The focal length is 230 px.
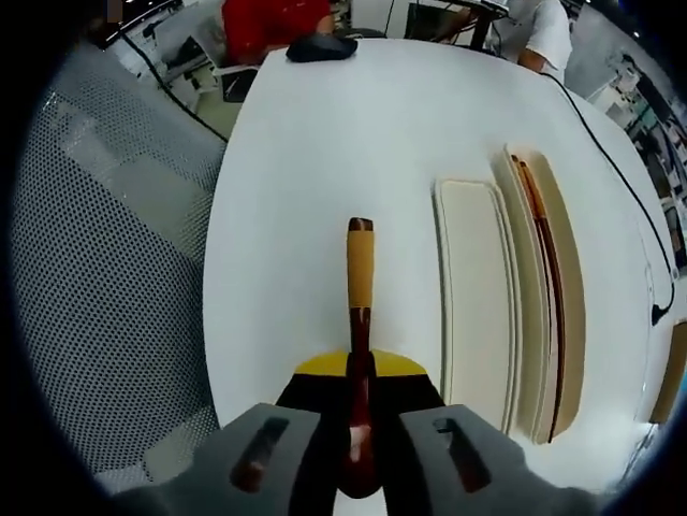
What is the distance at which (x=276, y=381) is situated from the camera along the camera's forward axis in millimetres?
120

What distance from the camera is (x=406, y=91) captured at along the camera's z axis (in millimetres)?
192

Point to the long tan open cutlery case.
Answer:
(569, 280)

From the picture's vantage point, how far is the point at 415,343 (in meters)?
0.124

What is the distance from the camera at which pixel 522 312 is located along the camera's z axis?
0.403ft

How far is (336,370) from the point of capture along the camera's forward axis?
0.087 m

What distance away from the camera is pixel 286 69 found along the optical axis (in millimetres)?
221

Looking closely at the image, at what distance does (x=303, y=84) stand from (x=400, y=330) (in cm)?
26.6

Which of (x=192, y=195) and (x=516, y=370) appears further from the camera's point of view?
(x=192, y=195)

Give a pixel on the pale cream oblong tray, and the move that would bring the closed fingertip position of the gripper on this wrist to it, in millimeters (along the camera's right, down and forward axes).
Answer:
(474, 290), offset (67, -31, 3)

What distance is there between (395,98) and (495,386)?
0.262 meters

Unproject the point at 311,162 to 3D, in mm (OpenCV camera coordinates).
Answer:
(-32, -70, 165)

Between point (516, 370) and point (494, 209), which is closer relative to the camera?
point (516, 370)

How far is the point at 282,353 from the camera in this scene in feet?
0.410

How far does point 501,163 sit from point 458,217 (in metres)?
0.075

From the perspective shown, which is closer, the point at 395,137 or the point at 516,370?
the point at 516,370

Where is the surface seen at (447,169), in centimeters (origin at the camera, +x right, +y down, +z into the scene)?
(7.3, -6.6, 15.9)

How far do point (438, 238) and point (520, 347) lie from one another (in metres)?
0.099

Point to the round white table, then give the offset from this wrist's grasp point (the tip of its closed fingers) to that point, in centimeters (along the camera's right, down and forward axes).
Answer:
[311,161], offset (-4.4, -12.7, 3.7)

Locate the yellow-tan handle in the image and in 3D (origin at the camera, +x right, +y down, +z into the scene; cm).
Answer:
[360, 312], at (0.4, 3.3, 12.3)

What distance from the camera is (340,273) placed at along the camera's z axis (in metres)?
0.138
